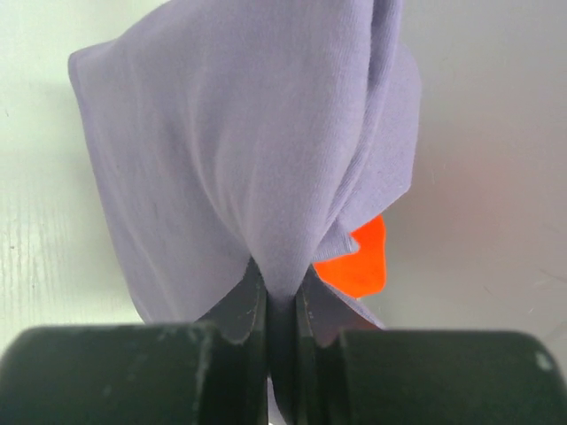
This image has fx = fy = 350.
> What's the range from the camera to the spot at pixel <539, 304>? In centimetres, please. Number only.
35.4
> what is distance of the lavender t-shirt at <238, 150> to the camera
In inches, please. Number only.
5.6
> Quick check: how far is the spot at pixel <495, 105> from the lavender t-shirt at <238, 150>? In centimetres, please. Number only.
36.4
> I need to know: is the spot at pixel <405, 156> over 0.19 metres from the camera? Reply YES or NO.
NO
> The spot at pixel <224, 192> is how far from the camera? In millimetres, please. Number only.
148
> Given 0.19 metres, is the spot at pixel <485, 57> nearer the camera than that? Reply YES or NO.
NO
